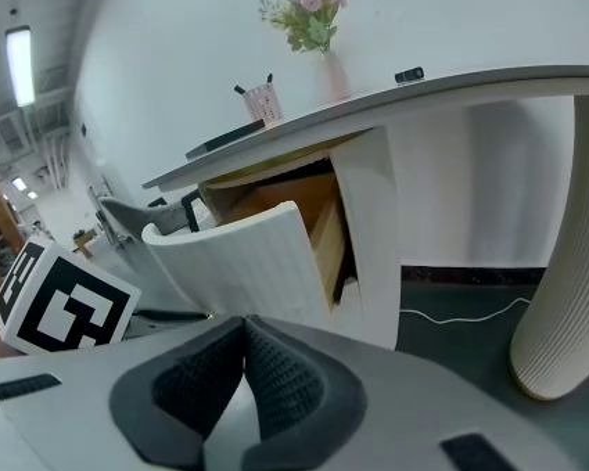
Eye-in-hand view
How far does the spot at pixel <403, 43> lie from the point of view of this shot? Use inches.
It's about 18 inches away.

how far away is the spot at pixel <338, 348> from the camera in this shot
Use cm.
Looks like 8 centimeters.

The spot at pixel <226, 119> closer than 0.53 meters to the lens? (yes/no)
no

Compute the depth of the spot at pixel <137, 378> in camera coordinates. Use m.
Around 0.04 meters.

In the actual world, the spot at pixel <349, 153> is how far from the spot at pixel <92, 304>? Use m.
About 0.31 meters, straight-line.

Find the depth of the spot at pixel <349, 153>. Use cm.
Its depth is about 27 centimeters.

